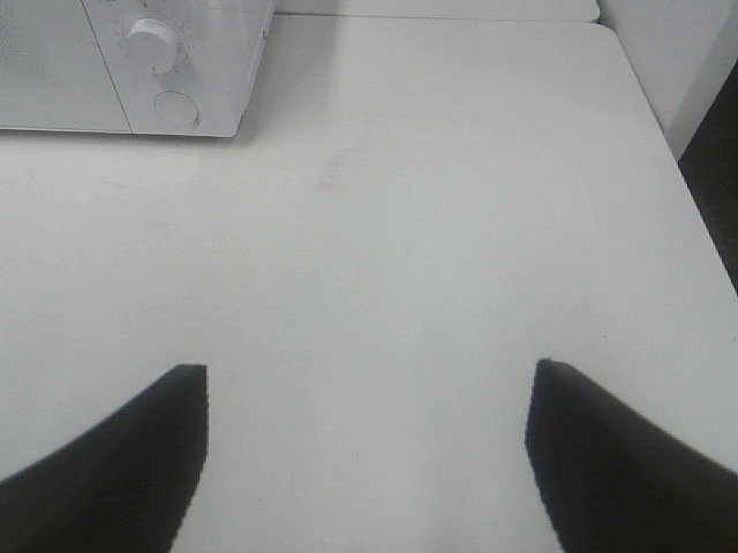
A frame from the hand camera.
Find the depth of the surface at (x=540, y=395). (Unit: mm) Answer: 114mm
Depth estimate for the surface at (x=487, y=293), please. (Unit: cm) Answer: 42.7cm
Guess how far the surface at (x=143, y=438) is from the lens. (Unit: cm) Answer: 8.7cm
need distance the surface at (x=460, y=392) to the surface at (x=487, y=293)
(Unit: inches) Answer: 3.3in
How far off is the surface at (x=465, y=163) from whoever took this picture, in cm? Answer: 52.1cm
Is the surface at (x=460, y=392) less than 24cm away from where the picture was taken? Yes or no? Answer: no
